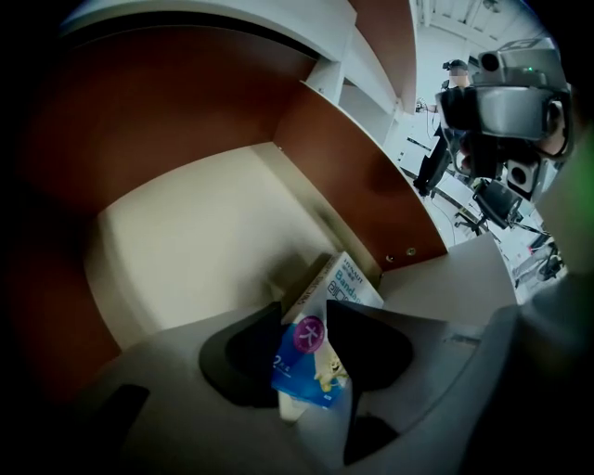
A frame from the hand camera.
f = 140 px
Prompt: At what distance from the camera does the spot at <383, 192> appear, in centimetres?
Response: In this image, the depth of the spot at <383, 192> is roughly 14.3 centimetres.

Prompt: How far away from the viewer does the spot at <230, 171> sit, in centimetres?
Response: Relative to the camera, the spot at <230, 171> sits at a depth of 14.3 centimetres.

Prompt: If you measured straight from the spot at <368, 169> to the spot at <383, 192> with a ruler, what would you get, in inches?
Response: As the crow flies, the spot at <368, 169> to the spot at <383, 192> is 1.2 inches.

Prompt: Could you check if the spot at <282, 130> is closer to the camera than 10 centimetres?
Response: No.

